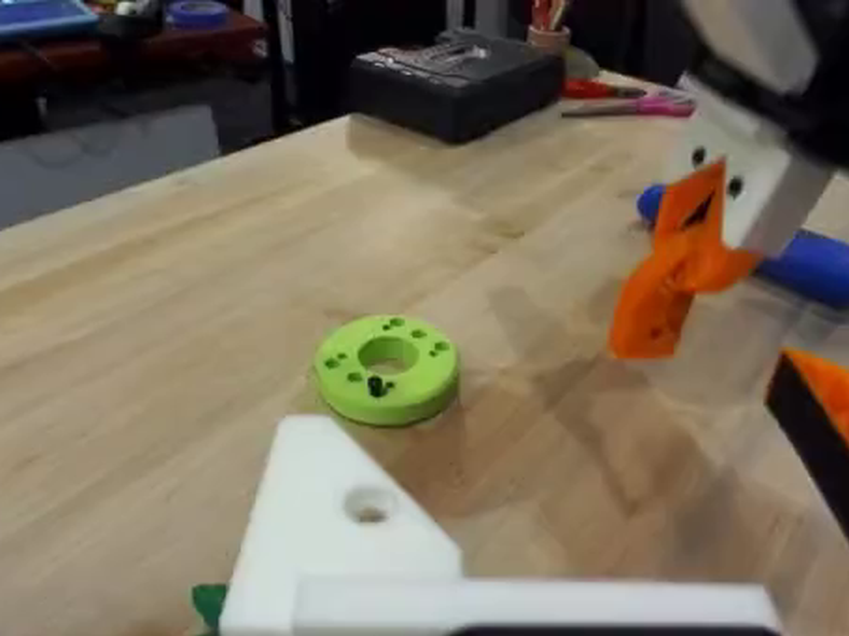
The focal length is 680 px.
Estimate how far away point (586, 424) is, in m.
0.412
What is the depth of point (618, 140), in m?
0.785
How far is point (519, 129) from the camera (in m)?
0.799
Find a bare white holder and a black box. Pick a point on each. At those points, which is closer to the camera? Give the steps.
Bare white holder: at (342, 532), depth ≈ 10.1 cm
Black box: at (456, 84), depth ≈ 72.1 cm
Compare the depths: 10.1 < 72.1
Closer: bare white holder
